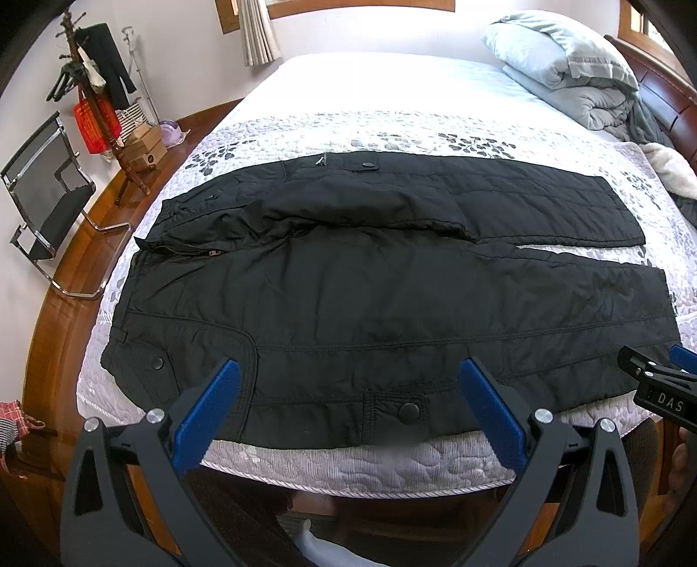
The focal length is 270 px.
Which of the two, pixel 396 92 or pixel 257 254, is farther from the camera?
pixel 396 92

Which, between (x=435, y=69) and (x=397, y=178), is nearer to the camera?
(x=397, y=178)

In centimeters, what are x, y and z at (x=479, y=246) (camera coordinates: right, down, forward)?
(15.8, -5.1, 29.9)

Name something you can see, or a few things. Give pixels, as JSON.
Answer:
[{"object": "chair", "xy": [44, 196]}]

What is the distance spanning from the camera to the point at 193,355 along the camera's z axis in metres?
0.252

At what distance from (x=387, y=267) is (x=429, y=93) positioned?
2.419 ft

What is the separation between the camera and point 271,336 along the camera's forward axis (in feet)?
0.853

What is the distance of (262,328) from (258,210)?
162 mm

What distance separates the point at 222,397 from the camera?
0.093 meters

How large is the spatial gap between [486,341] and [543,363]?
74mm

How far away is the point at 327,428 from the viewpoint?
0.216 metres

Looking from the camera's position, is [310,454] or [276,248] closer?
[310,454]

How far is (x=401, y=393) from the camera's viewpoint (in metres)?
0.224

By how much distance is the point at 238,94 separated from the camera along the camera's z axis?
173.1cm

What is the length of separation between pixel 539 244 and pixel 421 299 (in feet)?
0.674

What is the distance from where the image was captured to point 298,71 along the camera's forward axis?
940 millimetres

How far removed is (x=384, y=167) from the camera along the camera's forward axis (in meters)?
0.395

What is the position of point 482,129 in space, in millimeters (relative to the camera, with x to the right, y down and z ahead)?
(324, -388, 516)
